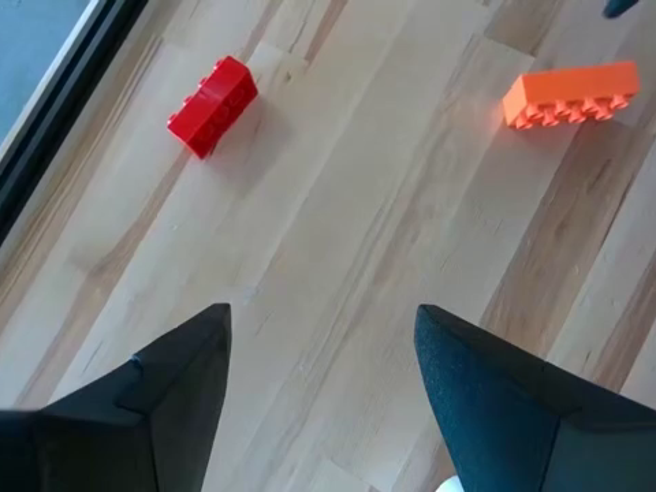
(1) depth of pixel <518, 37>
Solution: 305 millimetres.
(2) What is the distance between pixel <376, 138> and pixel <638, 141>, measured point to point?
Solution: 161 millimetres.
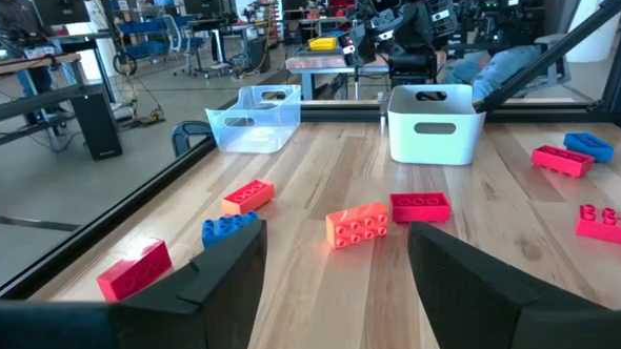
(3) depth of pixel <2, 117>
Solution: 2538 millimetres.
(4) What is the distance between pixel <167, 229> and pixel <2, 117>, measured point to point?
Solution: 3042 millimetres.
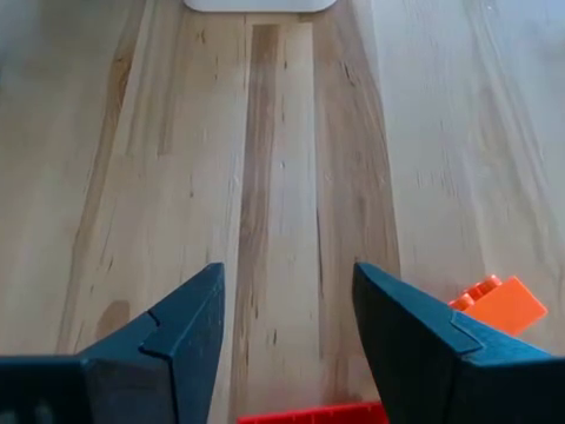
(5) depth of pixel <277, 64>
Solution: 271 millimetres.
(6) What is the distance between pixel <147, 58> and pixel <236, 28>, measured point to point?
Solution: 70 millimetres.
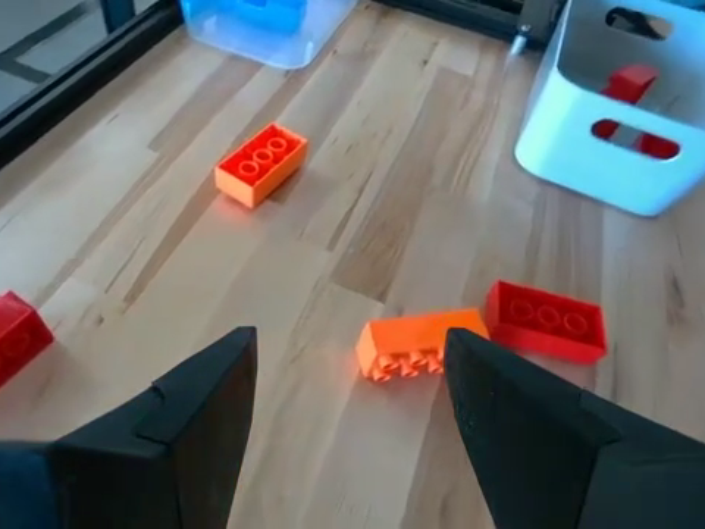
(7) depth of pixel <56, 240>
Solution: 279 millimetres.
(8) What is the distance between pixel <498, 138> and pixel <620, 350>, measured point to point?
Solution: 201 millimetres.
